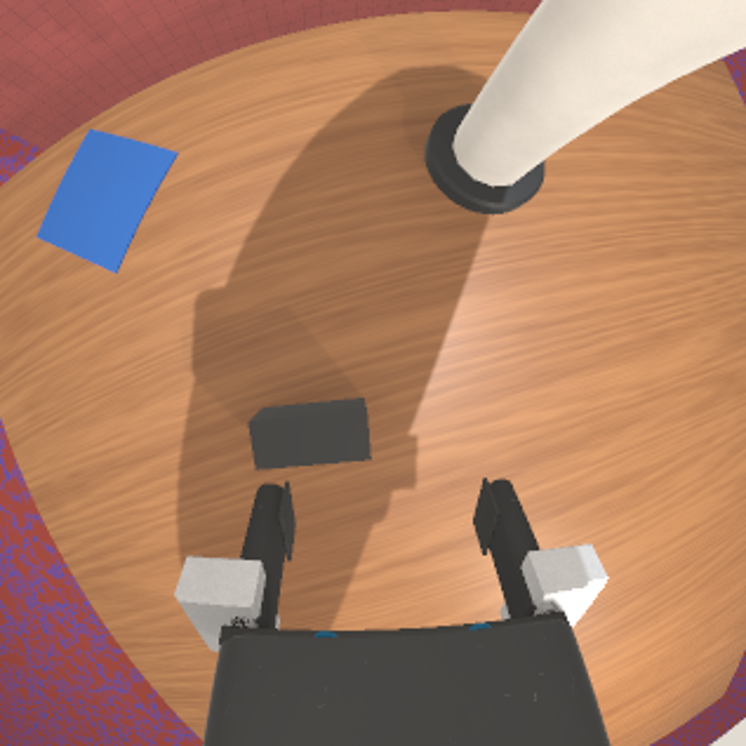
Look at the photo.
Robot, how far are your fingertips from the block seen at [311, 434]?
122 mm
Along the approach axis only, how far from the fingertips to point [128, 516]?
121 mm
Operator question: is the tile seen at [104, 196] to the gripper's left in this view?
yep
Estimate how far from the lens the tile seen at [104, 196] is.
227 mm
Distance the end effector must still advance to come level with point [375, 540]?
119 mm
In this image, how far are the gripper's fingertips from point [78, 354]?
291 mm
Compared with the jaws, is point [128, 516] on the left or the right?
left
